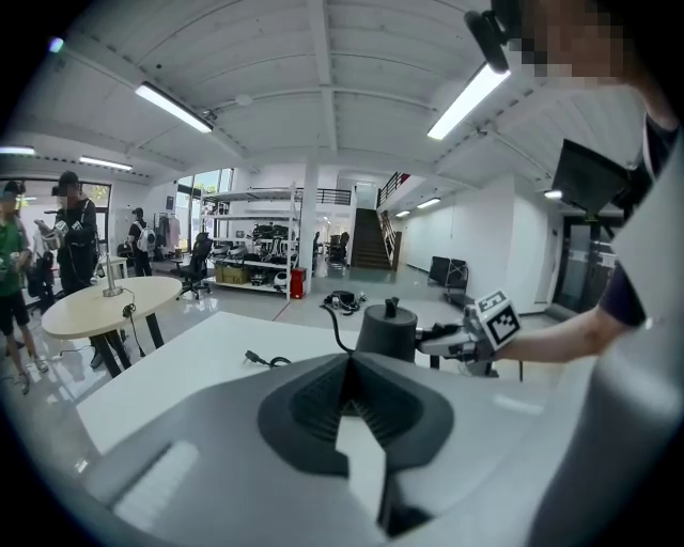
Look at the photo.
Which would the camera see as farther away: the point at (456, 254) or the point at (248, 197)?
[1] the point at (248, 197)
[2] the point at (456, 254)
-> 2
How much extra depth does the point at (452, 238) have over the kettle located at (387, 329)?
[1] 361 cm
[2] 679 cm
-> 1
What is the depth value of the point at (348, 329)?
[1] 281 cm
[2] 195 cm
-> 2
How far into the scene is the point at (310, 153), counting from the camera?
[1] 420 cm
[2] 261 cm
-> 2
